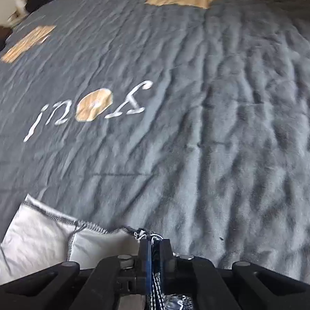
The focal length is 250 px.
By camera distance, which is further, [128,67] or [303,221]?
[128,67]

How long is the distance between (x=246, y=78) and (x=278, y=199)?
0.530 feet

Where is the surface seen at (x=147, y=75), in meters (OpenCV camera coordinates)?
(-0.010, -0.115, 0.358)

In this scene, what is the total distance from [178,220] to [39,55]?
0.56 m

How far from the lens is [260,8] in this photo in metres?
0.40

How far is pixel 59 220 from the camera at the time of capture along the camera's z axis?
245mm

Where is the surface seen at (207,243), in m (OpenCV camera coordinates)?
(0.043, 0.071, 0.197)

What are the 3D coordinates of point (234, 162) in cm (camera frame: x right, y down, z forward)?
(7.4, 0.5, 23.0)

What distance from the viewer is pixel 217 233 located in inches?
7.85

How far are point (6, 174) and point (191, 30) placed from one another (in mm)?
376

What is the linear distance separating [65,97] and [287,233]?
36.5 centimetres

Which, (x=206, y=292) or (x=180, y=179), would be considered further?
(x=180, y=179)

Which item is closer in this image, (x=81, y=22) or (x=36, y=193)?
(x=36, y=193)

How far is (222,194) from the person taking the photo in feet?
0.71

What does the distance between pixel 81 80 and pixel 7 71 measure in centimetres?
35.3

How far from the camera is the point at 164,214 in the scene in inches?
8.82

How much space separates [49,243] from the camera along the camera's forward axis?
0.23 metres

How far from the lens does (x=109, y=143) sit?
0.977 ft

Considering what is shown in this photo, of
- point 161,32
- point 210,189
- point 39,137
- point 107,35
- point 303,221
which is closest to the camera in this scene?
point 303,221

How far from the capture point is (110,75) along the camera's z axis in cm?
38.8

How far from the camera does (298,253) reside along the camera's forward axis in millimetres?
163

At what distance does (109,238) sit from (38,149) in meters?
0.19

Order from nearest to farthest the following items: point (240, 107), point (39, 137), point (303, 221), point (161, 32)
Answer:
1. point (303, 221)
2. point (240, 107)
3. point (39, 137)
4. point (161, 32)
